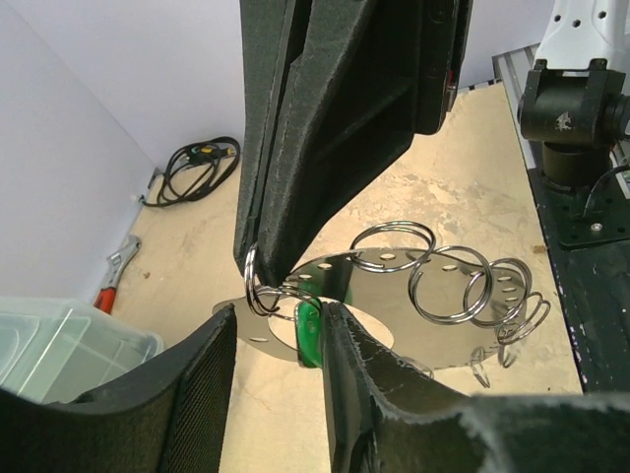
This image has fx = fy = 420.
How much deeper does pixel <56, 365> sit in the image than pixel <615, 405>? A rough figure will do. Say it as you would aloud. thirty-two centimetres
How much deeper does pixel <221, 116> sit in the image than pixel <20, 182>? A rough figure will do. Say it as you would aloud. seventeen centimetres
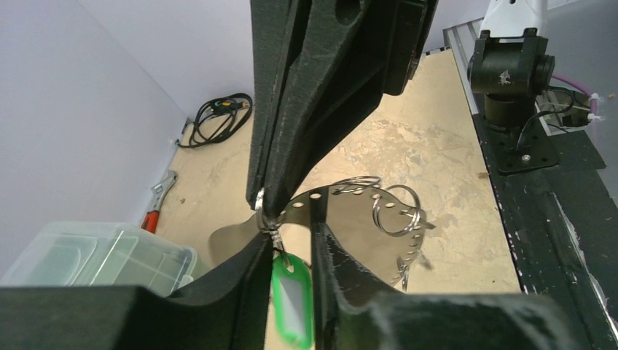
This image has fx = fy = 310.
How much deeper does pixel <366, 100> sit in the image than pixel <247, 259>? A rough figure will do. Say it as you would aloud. five centimetres
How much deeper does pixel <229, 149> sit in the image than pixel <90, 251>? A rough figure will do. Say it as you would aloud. forty centimetres
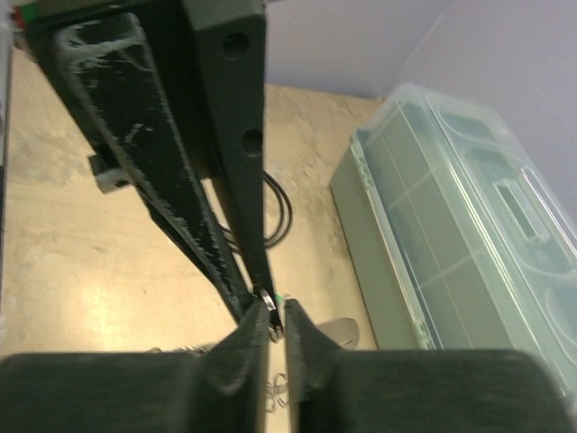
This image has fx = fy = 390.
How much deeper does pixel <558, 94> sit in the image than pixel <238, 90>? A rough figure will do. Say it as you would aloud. fifty centimetres
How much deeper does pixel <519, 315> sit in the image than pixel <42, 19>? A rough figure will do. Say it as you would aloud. twenty-six centimetres
